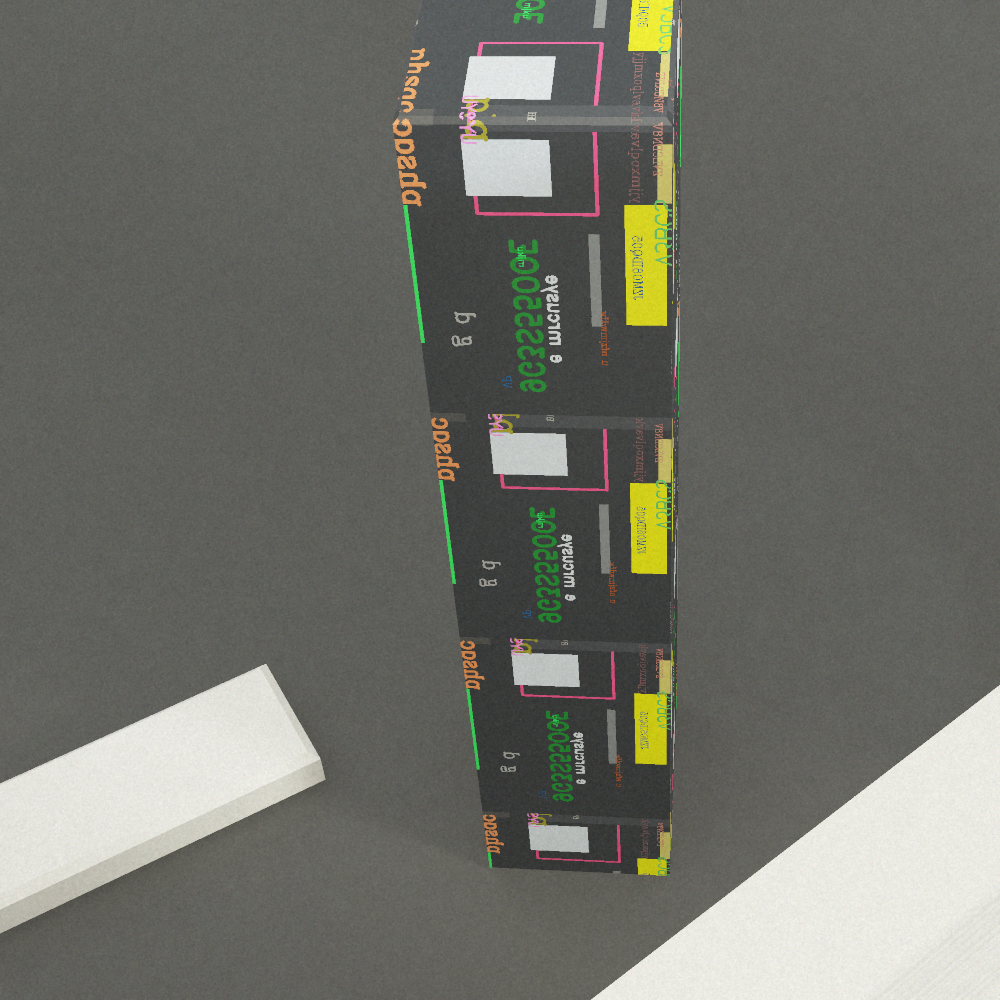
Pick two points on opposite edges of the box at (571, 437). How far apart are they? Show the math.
Real size ≈ 4.0 cm
Opposite edges: (433, 436), (678, 438)
Apparent size = √((678 - 433)² + (438 - 436)²) = 245 px
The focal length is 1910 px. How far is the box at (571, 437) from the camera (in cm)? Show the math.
Distance = focal length × real size / apparent size = 1910 × 4.0 / 245 = 31.2 cm
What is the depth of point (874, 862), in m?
0.148
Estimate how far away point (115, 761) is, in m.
0.416
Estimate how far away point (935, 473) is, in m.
0.472
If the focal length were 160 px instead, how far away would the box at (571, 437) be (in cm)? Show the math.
Distance = focal length × real size / apparent size = 160 × 4.0 / 245 = 2.6 cm
